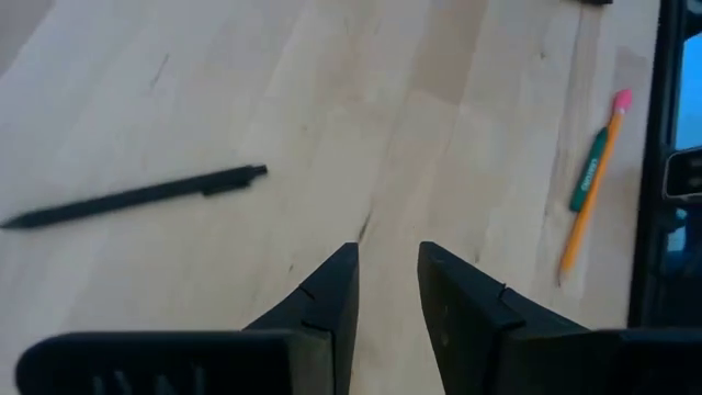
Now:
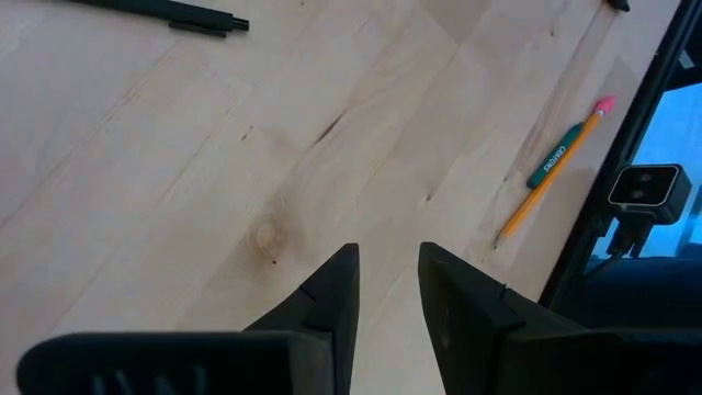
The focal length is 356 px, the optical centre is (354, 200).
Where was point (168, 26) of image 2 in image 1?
[202, 195]
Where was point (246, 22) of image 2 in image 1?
[263, 167]
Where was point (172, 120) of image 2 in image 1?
[227, 274]
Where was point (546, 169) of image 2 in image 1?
[585, 188]
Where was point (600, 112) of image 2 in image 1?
[621, 110]
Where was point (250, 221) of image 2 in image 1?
hidden
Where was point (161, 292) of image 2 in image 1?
out of view
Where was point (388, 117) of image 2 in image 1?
[413, 199]
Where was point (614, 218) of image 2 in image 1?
[680, 210]
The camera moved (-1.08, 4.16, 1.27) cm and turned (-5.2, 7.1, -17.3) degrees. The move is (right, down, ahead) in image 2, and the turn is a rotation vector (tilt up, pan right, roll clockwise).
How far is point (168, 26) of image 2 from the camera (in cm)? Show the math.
In image 1: (202, 195)
Lens distortion: small
Without the rotation = (202, 195) rotated by (5.2, -7.1, 17.3) degrees = (159, 106)
Parallax in y = 106 - 26 = 80 px
Pixels from centre = 106 - 200 = -94 px
Depth = (focal length * move down - pixels from centre * move ahead) / parallax = (356 * 4.16 - (-94) * 1.27) / 80 = (1480.96 - (-119.38)) / 80 = 1600.34 / 80 = 20.0 cm
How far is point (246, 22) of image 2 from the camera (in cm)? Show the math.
In image 1: (263, 167)
Lens distortion: small
Without the rotation = (263, 167) rotated by (5.2, -7.1, 17.3) degrees = (233, 99)
Parallax in y = 99 - 22 = 77 px
Pixels from centre = 99 - 200 = -101 px
Depth = (focal length * move down - pixels from centre * move ahead) / parallax = (356 * 4.16 - (-101) * 1.27) / 77 = (1480.96 - (-128.27)) / 77 = 1609.23 / 77 = 20.9 cm
